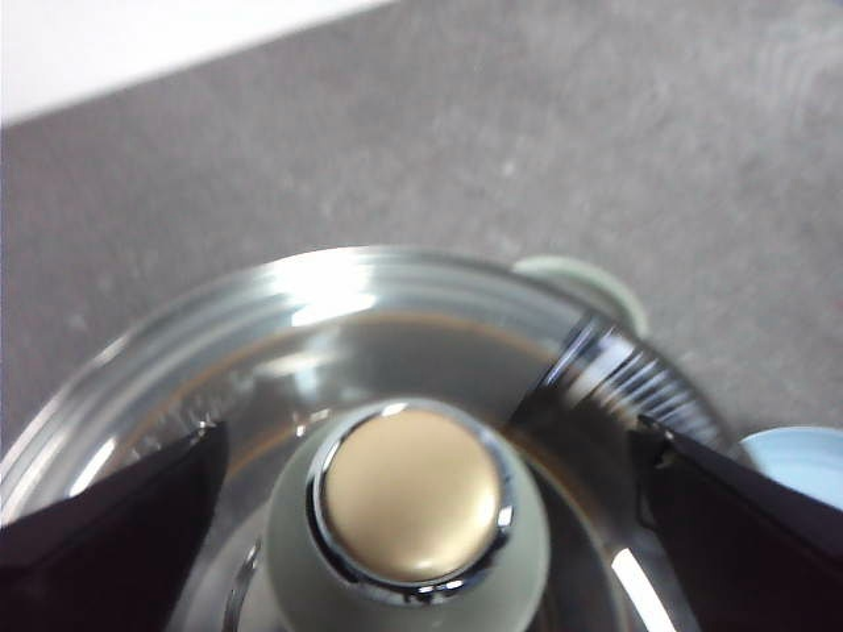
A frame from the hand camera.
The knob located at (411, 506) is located 0.016 m from the end effector's fingertips.
